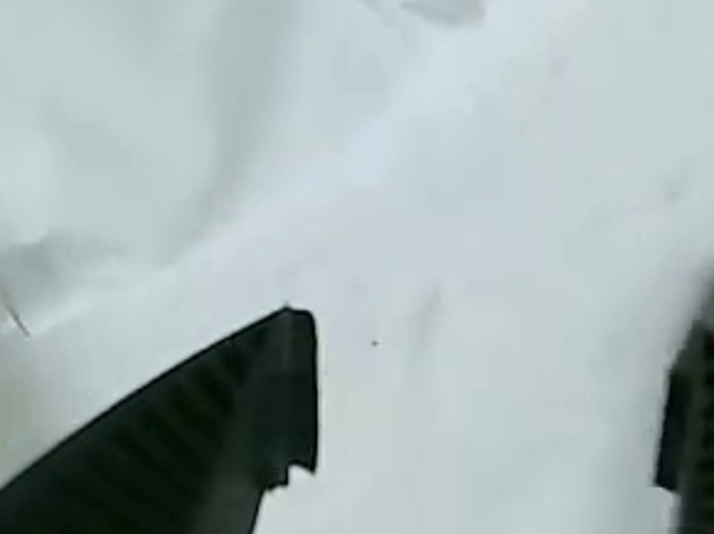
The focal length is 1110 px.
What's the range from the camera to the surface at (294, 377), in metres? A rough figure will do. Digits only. 0.13
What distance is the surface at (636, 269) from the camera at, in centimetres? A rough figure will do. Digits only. 26
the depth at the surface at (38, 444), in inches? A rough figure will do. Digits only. 10
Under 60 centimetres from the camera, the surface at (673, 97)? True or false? True
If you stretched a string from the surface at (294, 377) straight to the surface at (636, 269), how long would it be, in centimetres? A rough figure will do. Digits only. 15
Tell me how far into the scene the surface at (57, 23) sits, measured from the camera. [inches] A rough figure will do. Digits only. 9
